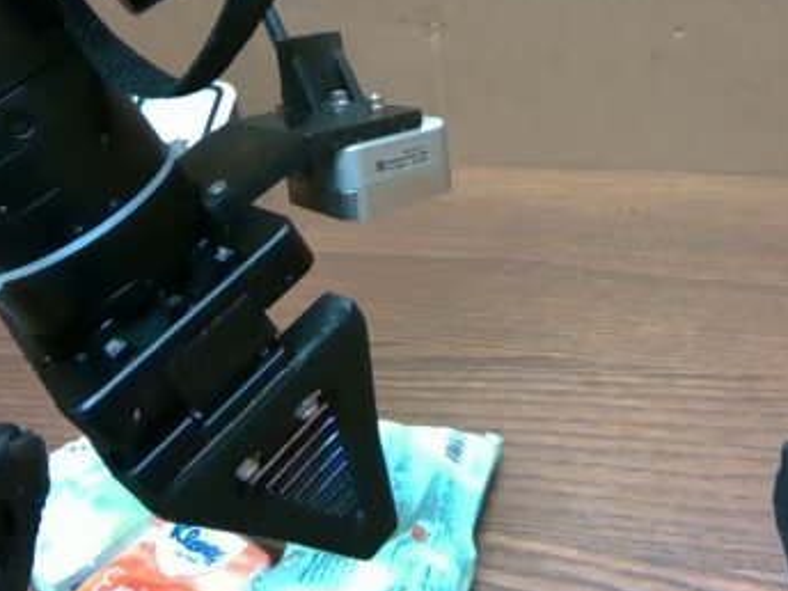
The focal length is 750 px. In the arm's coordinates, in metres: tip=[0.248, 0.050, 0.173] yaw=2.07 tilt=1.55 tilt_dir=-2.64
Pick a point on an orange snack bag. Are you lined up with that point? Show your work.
Orange snack bag: at (188, 566)
Going straight down, the gripper lands: below the picture
Gap right in the picture: about -0.098 m
Gap up in the picture: about 0.111 m
Picture right, in the arm's axes = (cos(yaw), sin(yaw)) = (cos(2.07), sin(2.07)) = (-0.479, 0.878)
Picture up, in the arm's axes = (-sin(yaw), cos(yaw)) = (-0.878, -0.479)
Move = gap right * picture right + gap up * picture up = -0.098 * (-0.479, 0.878) + 0.111 * (-0.878, -0.479) = (-0.051, -0.139) m
Target = tip + move = (0.248, 0.050) + (-0.051, -0.139) = (0.197, -0.089) m
Distance to move = sqrt((-0.051)^2 + (-0.139)^2) = 0.148 m
Lined up (within 0.02 m)? 0.148 >= 0.02, so no
